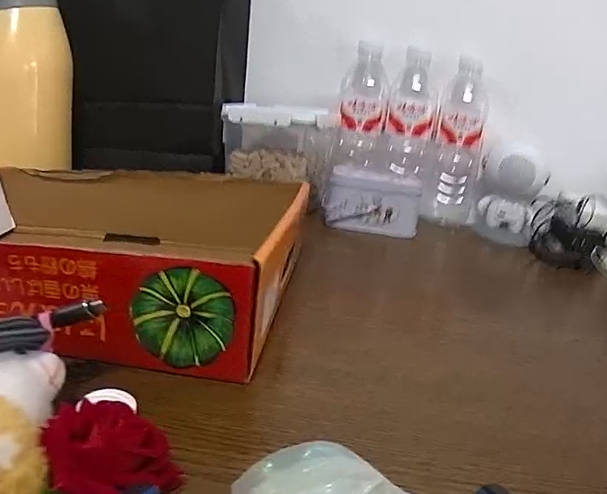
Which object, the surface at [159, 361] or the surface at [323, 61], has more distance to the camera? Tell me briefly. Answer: My answer is the surface at [323, 61].
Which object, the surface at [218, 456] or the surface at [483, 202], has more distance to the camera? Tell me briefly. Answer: My answer is the surface at [483, 202].
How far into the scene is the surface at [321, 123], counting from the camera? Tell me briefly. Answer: Roughly 62.0 centimeters.
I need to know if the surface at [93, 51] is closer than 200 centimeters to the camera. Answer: Yep.
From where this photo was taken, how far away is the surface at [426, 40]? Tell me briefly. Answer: 68.3 centimeters from the camera.
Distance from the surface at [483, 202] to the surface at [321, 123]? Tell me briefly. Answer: Roughly 23.9 centimeters in a straight line.
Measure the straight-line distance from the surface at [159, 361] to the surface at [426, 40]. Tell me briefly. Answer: Looks like 56.8 centimeters.
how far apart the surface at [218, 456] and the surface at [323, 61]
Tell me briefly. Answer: Estimated: 59.6 centimeters.
